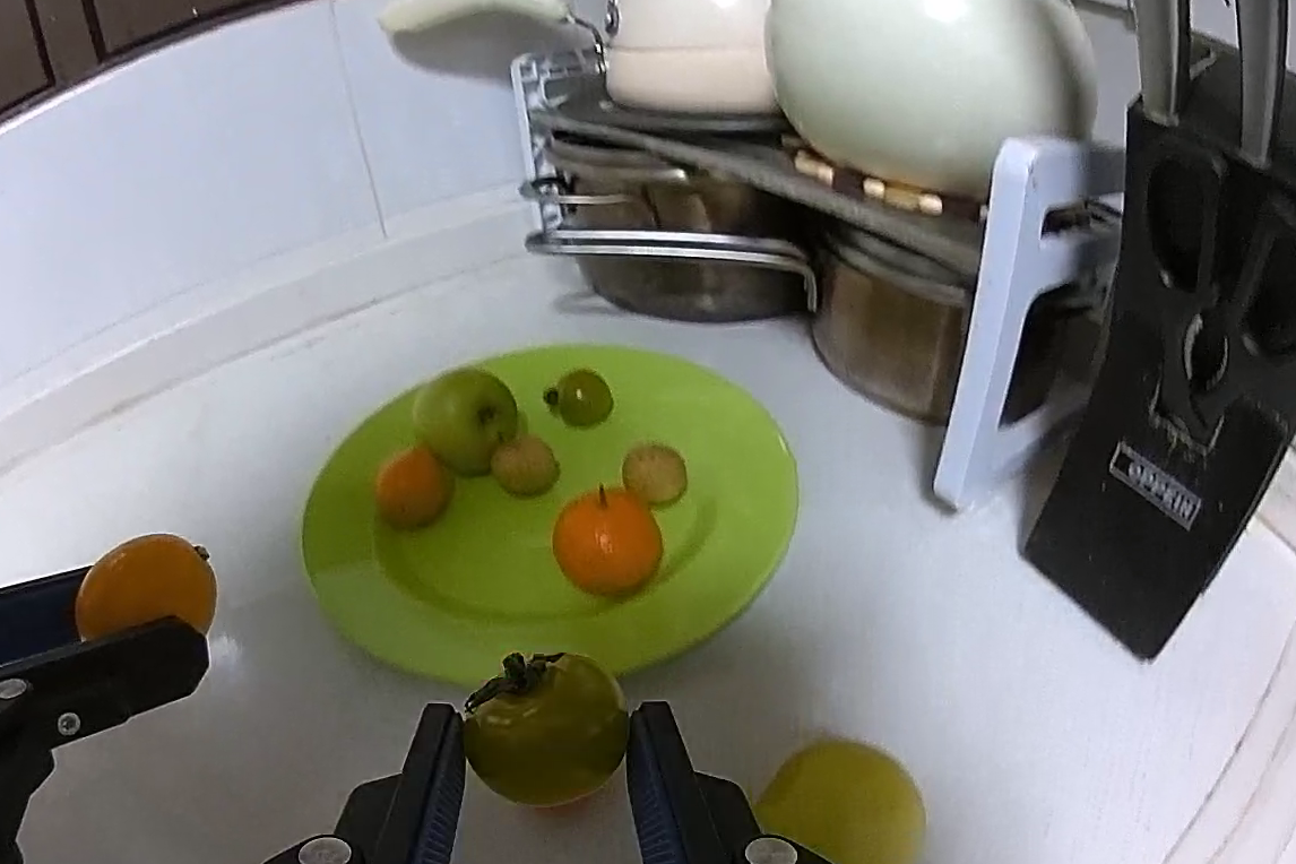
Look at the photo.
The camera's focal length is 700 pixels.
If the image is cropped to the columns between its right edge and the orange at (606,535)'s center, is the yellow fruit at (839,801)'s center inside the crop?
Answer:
yes
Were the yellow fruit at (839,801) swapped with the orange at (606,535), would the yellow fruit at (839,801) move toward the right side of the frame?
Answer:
no
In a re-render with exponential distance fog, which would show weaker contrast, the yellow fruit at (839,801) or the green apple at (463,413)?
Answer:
the green apple
